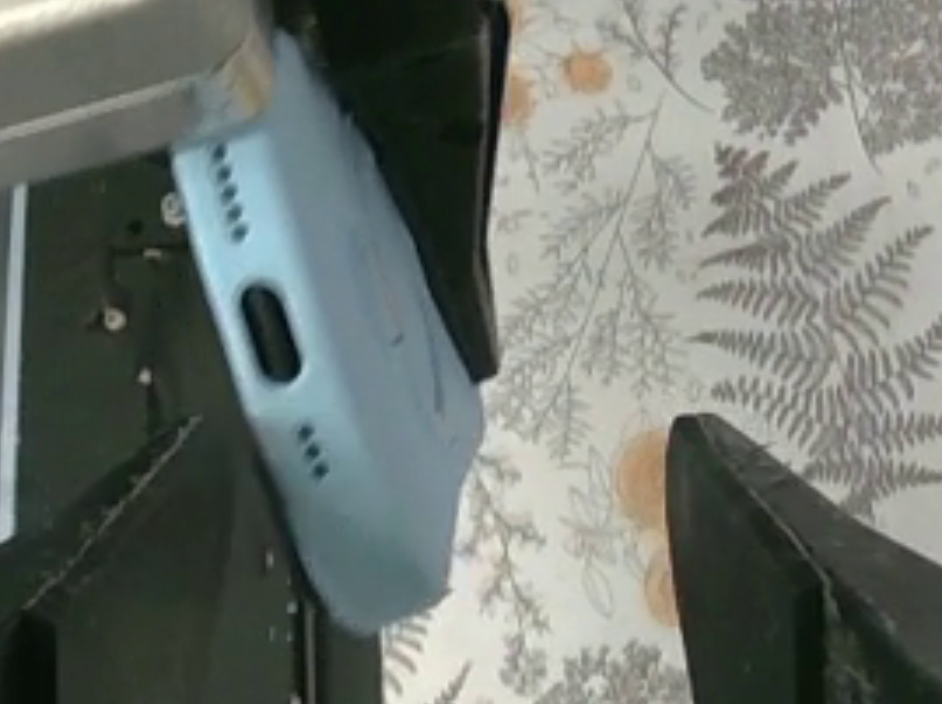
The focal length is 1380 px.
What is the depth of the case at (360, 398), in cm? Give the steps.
Real size ≈ 5.9 cm
Endpoints: (257, 127), (438, 601)
Apparent size = √((438 − 257)² + (601 − 127)²) = 507 px
Distance = focal length × real size ÷ apparent size = 1380 × 5.9 ÷ 507 = 16.1 cm
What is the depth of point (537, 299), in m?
0.55
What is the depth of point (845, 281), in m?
0.53
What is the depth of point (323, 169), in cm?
17.1
